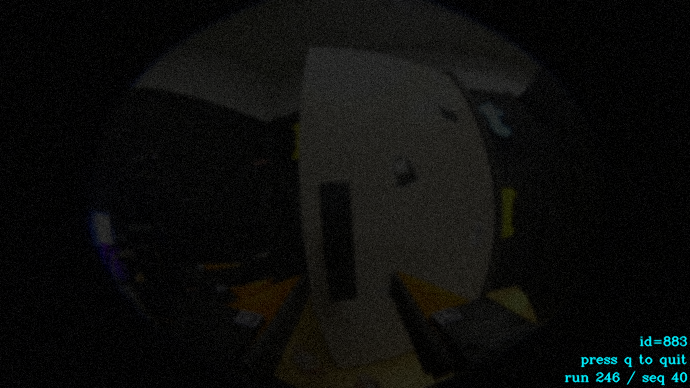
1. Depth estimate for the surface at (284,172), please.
1.086 meters
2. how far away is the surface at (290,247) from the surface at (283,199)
0.345 meters
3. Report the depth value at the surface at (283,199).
1.060 meters
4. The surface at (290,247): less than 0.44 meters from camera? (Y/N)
N
